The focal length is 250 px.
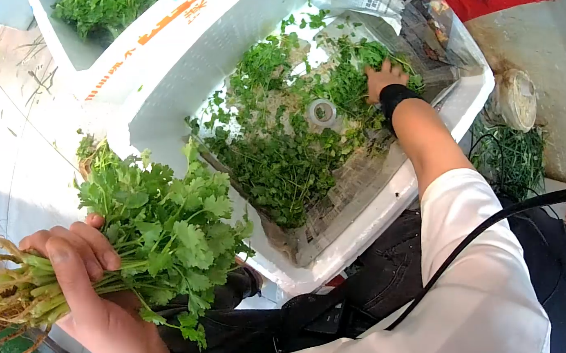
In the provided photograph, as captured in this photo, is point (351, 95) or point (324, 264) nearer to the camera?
point (324, 264)

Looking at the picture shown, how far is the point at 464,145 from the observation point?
2.348 ft

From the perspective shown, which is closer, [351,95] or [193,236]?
[193,236]

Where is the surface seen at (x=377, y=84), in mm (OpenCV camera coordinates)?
(212, -207, 509)

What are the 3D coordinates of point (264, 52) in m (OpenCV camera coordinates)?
(-0.041, -0.294, 0.542)

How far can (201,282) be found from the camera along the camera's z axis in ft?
0.67

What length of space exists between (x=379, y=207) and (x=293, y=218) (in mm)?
245

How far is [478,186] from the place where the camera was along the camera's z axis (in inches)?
7.68

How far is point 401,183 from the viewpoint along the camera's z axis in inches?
15.31

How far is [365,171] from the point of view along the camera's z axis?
0.52m

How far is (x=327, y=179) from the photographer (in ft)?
2.08

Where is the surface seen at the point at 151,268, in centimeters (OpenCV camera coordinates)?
(-9.4, 6.5, 15.3)

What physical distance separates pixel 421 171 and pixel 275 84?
421 millimetres

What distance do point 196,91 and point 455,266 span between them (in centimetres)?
53.4

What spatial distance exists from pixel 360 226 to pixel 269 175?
10.46 inches

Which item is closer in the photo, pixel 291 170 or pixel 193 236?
pixel 193 236

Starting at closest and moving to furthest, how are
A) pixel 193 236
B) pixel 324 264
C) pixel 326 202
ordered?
pixel 193 236 < pixel 324 264 < pixel 326 202

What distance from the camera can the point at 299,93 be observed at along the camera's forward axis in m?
0.59

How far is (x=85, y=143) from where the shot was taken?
0.54m

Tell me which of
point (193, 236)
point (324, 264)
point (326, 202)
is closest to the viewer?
point (193, 236)

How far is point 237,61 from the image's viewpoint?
54.5 cm

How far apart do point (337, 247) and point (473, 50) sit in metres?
0.45

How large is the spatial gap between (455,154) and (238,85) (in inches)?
19.18
